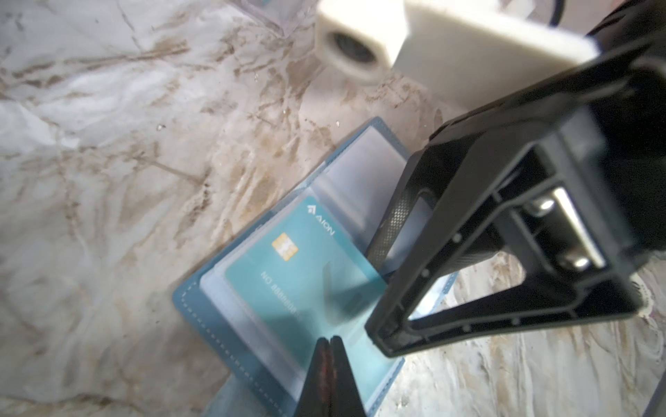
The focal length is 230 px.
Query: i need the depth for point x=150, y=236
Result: 10.8 centimeters.
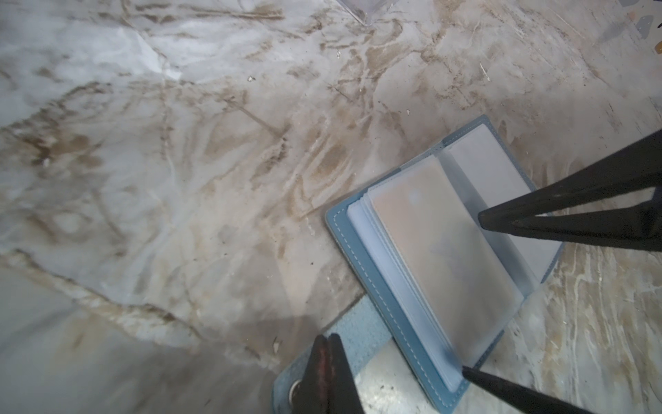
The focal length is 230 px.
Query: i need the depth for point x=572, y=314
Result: 15.5 centimeters.
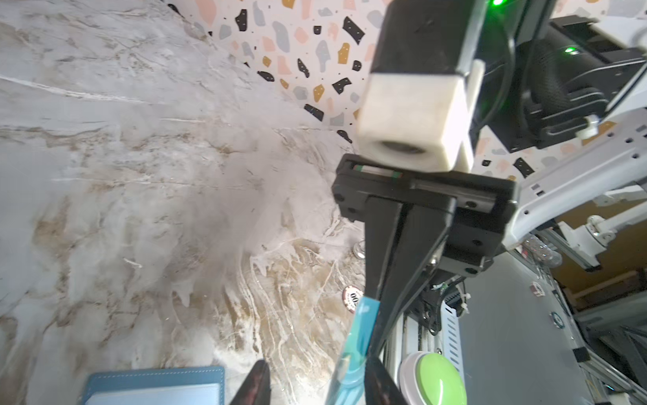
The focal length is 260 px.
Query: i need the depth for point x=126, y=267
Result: 25.3 centimeters.
